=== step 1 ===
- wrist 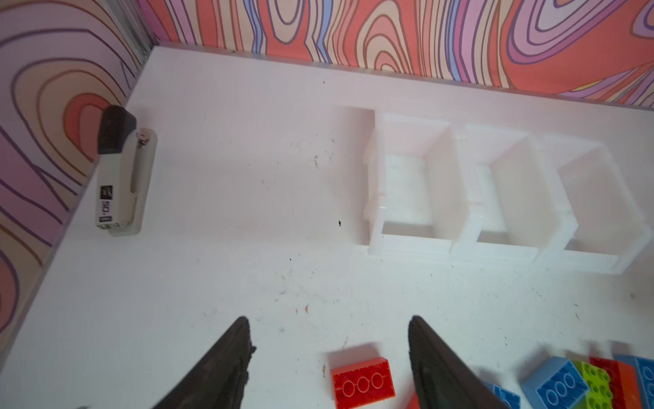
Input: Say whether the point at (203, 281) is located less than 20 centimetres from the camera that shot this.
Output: No.
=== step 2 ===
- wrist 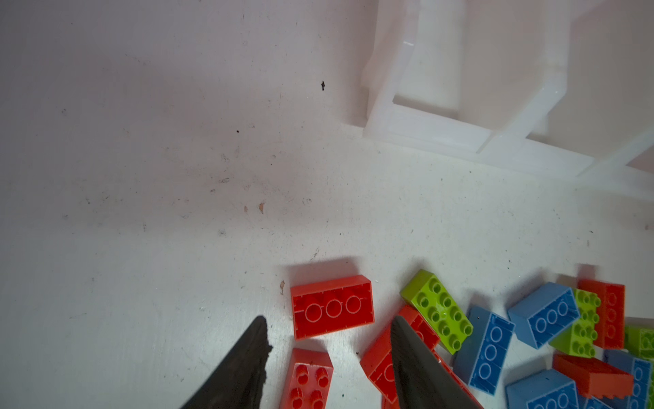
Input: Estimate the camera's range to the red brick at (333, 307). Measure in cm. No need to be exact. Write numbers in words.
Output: Eighteen centimetres.
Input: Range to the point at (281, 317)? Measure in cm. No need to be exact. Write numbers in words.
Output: Nineteen centimetres.
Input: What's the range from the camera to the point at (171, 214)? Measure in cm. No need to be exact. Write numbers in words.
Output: Seventeen centimetres.
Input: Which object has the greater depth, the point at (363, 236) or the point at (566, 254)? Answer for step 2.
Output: The point at (566, 254).
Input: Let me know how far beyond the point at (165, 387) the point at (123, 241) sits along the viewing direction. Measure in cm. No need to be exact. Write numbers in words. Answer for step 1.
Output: Five centimetres.
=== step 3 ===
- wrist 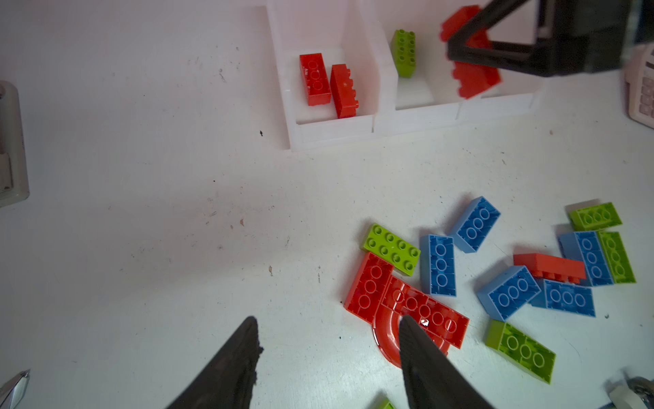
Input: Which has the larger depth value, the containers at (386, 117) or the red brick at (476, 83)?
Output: The containers.
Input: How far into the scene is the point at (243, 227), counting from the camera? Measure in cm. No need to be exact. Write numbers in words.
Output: Twenty-seven centimetres.
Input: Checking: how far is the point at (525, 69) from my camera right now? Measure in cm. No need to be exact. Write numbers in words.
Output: Sixteen centimetres.
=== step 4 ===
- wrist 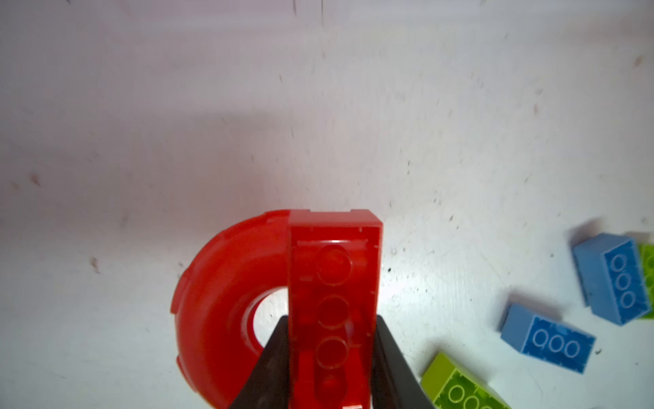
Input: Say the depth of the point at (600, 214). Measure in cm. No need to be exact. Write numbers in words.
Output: Twenty-one centimetres.
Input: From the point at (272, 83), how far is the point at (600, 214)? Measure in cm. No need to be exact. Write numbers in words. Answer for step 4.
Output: Thirty centimetres.
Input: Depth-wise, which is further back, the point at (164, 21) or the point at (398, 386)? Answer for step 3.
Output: The point at (164, 21).
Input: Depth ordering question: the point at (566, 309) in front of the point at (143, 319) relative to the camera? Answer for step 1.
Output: No.
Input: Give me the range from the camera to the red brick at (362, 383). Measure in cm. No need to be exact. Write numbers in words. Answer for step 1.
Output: Twenty-five centimetres.
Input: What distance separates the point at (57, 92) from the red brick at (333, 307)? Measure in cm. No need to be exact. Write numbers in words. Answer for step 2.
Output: Twenty-five centimetres.
